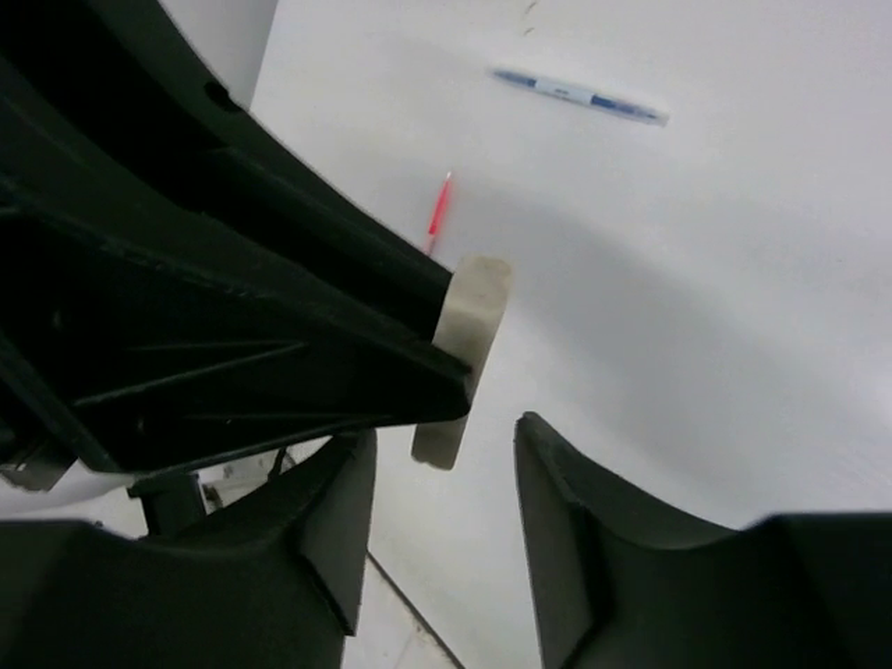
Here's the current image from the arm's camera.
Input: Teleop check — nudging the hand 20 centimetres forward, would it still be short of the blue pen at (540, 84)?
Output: Yes.
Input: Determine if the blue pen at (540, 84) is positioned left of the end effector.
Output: No.
